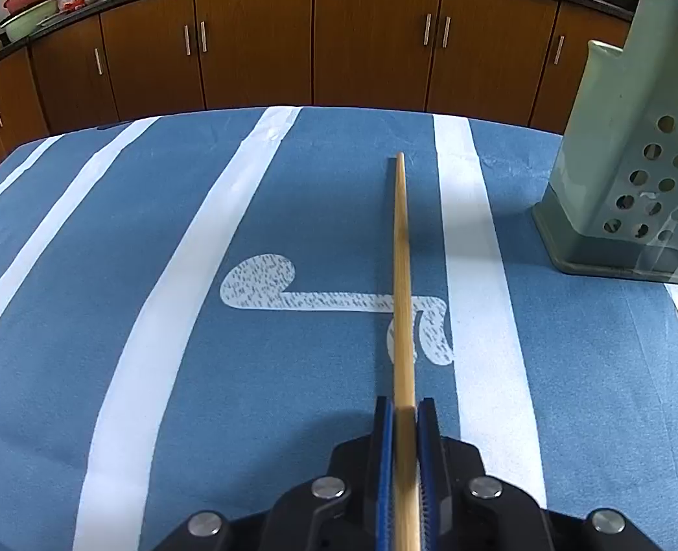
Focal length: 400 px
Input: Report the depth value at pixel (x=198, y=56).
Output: Roughly 113.4 cm.
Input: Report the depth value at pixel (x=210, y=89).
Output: Roughly 122.6 cm.
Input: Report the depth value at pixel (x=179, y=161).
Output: Roughly 25.3 cm.
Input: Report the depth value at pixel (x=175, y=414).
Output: Roughly 12.8 cm.
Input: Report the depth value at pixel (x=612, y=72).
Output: Roughly 12.0 cm.
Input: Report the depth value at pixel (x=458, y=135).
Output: Roughly 27.3 cm.
